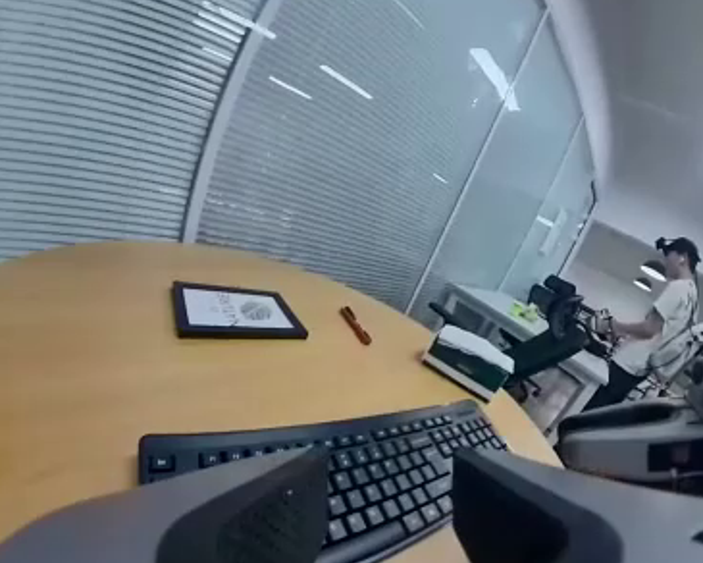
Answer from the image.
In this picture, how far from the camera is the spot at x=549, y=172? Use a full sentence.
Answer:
Looking through the camera, the spot at x=549, y=172 is about 1.779m away.
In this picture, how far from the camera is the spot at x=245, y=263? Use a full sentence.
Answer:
Looking through the camera, the spot at x=245, y=263 is about 0.719m away.
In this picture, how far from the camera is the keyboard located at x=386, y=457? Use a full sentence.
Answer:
Looking through the camera, the keyboard located at x=386, y=457 is about 0.258m away.
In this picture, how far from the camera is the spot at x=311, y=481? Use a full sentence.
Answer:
Looking through the camera, the spot at x=311, y=481 is about 0.076m away.
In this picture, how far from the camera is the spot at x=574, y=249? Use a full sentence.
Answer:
Looking through the camera, the spot at x=574, y=249 is about 3.111m away.
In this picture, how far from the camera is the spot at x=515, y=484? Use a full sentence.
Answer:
Looking through the camera, the spot at x=515, y=484 is about 0.055m away.
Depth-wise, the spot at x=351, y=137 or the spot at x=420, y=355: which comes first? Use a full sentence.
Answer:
In this photo, of the spot at x=351, y=137 and the spot at x=420, y=355, the one closer to the camera is the spot at x=420, y=355.
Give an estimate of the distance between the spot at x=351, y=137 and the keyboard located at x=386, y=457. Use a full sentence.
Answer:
The estimated distance from the keyboard located at x=386, y=457 to the spot at x=351, y=137 is 0.907m.
